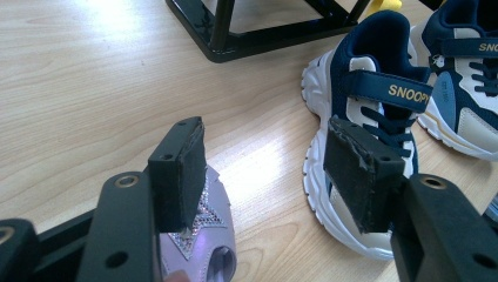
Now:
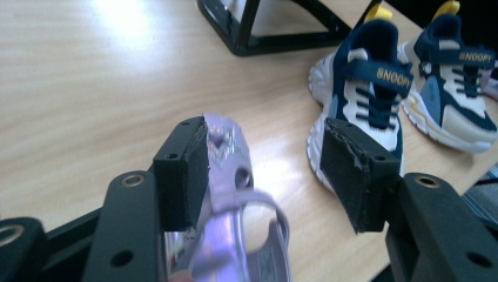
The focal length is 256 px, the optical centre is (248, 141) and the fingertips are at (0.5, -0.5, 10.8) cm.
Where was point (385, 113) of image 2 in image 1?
[398, 137]
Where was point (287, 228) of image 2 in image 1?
out of view
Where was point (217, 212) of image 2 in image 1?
out of view
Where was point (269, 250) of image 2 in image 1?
out of view
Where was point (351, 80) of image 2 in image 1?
[355, 98]
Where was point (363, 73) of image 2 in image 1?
[371, 90]
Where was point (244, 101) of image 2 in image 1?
[225, 123]
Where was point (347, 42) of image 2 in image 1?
[347, 43]
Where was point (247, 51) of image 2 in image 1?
[225, 54]
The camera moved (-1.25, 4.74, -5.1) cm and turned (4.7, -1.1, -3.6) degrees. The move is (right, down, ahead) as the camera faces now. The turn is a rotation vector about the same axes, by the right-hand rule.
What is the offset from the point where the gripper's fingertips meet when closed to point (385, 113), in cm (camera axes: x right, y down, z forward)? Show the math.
In image 1: (398, 137)
Lens distortion: small
Without the rotation = (398, 137) rotated by (-4.7, 1.1, 3.6) degrees = (405, 168)
Shift in y = 168 − 113 = 55 px
Pixels from centre = 168 − 141 = 27 px
Depth = (focal length × move down − pixels from centre × move ahead) ÷ shift = (256 × 4.74 − 27 × (-5.1)) ÷ 55 = (1213.44 − (-137.7)) ÷ 55 = 1351.14 ÷ 55 = 24.6 cm
Right of the camera = (x − centre x) × depth ÷ focal length = (385 − 248) × 24.6 ÷ 256 = 13.2 cm
Down from the camera = (y − centre y) × depth ÷ focal length = (113 − 141) × 24.6 ÷ 256 = -2.7 cm
From the fingertips = (right, down, depth) − fingertips = (13.2, -2.7, 24.6) − (0.5, -0.5, 10.8) = (12.7, -2.2, 13.8) cm
Between the fingers? no
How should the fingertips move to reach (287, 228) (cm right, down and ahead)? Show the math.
In image 1: out of view, so can't triangulate
Depth ≈ 15.6 cm
Right of the camera = (x − centre x) × depth ÷ focal length = (287 − 248) × 15.6 ÷ 256 = 2.4 cm
Down from the camera = (y − centre y) × depth ÷ focal length = (228 − 141) × 15.6 ÷ 256 = 5.3 cm
From the fingertips = (right, down, depth) − fingertips = (2.4, 5.3, 15.6) − (0.5, -0.5, 10.8) = (1.9, 5.8, 4.8) cm
Between the fingers? no
